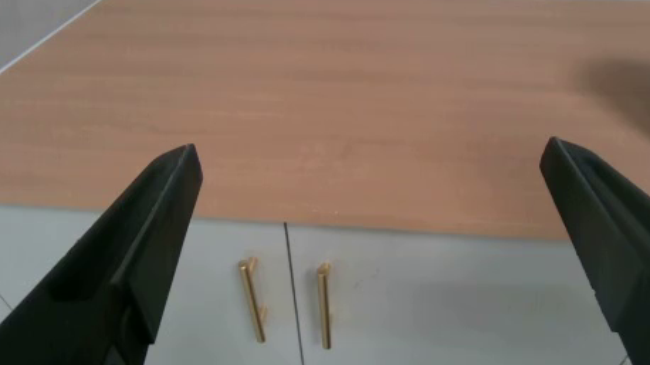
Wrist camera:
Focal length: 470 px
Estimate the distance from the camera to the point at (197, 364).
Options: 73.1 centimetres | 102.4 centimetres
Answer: 73.1 centimetres
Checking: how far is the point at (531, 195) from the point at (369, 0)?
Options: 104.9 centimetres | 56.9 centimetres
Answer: 56.9 centimetres
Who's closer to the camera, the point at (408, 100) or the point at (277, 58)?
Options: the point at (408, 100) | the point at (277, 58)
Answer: the point at (408, 100)
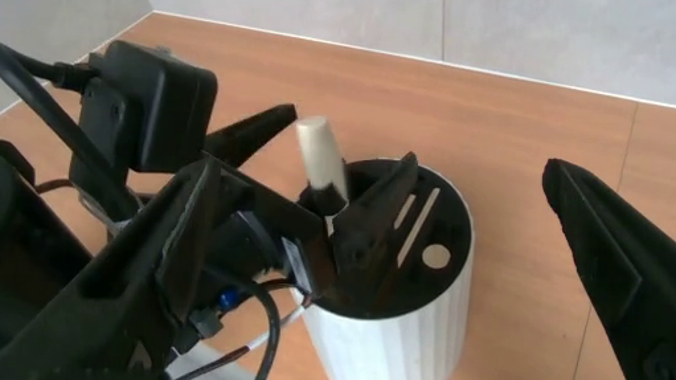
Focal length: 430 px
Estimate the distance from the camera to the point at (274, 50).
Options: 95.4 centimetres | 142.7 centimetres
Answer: 95.4 centimetres
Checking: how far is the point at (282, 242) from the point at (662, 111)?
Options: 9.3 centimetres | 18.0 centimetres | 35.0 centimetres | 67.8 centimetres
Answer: 67.8 centimetres
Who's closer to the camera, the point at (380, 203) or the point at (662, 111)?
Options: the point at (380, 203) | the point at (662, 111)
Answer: the point at (380, 203)
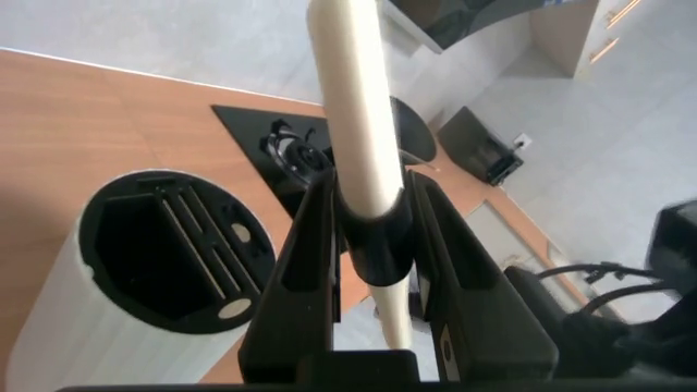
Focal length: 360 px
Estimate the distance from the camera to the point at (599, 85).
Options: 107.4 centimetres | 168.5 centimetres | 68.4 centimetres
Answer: 168.5 centimetres
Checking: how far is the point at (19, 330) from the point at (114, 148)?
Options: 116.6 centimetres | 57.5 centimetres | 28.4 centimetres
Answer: 28.4 centimetres
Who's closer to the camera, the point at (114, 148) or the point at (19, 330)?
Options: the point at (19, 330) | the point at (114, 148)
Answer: the point at (19, 330)
